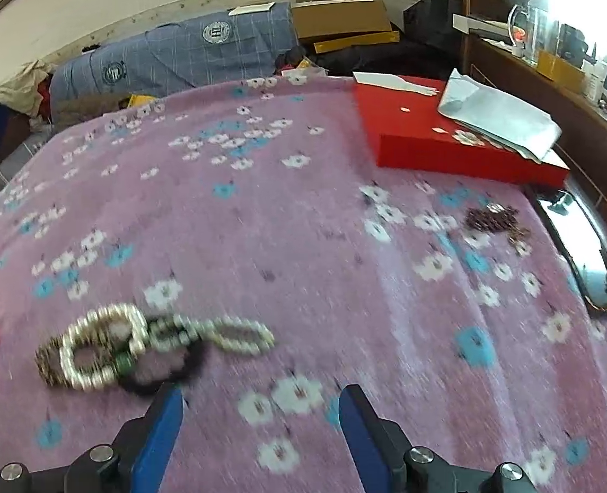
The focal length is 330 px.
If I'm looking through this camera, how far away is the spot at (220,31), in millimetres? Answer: 1200 mm.
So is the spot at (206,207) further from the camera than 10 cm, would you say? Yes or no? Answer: Yes.
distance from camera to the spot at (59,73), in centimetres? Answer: 129.4 cm.
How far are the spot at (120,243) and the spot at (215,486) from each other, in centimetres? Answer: 21.2 cm.
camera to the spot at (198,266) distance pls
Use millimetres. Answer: 224 mm.
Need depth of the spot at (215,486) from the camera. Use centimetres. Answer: 12.1 cm.
